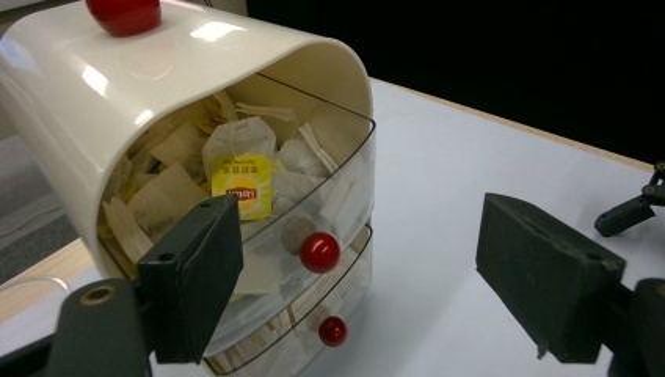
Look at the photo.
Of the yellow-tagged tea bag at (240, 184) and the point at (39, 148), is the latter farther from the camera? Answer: No
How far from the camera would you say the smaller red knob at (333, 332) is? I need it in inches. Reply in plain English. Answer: In camera coordinates, the smaller red knob at (333, 332) has a depth of 7.8 inches.
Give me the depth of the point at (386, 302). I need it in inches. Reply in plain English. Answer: The point at (386, 302) appears at a camera distance of 10.8 inches.
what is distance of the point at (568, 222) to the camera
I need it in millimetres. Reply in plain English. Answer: In this image, the depth of the point at (568, 222) is roughly 314 millimetres.
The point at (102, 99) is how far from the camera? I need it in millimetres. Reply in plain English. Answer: Looking through the camera, the point at (102, 99) is about 106 millimetres away.
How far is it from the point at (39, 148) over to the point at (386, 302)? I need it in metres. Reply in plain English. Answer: The distance separating the point at (39, 148) and the point at (386, 302) is roughly 0.237 metres.
